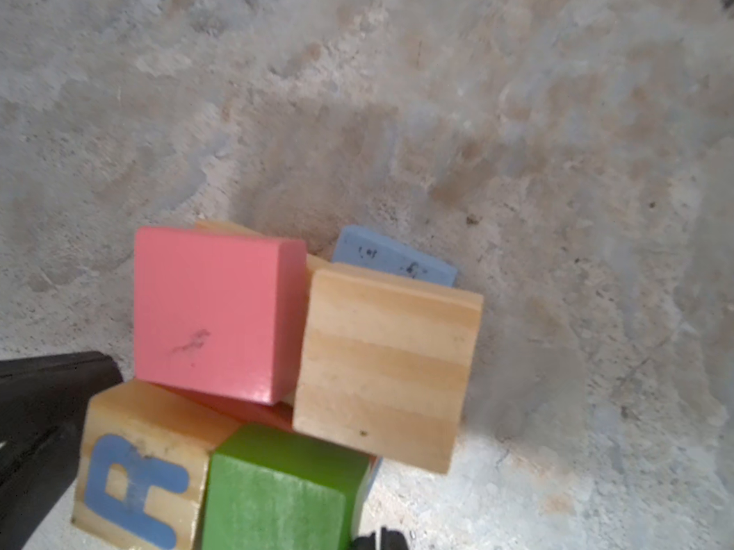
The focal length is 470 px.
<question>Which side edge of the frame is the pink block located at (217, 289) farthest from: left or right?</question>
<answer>right</answer>
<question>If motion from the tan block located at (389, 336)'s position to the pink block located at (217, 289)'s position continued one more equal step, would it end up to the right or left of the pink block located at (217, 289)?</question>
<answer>left</answer>
